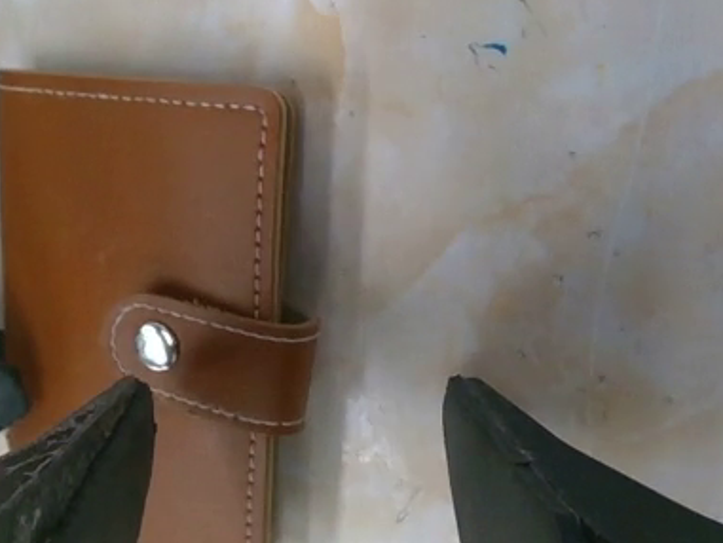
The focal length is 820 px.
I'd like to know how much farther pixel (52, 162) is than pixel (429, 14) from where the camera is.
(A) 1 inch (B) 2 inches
(A) 1 inch

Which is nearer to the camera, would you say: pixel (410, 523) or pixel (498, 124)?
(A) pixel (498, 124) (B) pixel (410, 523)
(A) pixel (498, 124)

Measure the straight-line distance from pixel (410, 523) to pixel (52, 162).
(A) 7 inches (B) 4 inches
(B) 4 inches

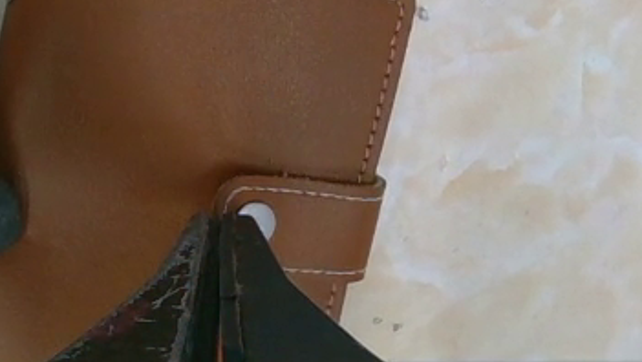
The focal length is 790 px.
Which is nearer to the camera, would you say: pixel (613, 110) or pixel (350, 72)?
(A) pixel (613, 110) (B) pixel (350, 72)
(B) pixel (350, 72)

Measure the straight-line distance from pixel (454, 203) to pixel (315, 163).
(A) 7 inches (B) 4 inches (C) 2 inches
(C) 2 inches

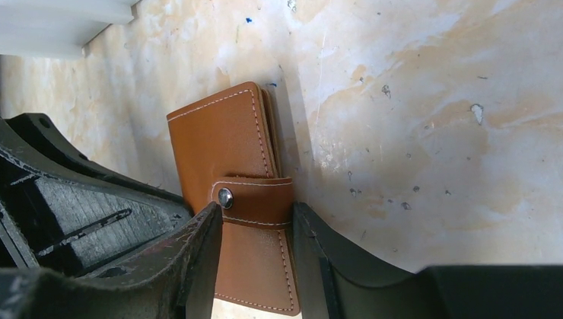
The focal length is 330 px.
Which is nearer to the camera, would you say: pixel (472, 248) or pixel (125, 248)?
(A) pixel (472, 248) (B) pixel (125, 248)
(A) pixel (472, 248)

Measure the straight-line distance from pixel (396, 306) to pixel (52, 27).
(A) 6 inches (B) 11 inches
(B) 11 inches

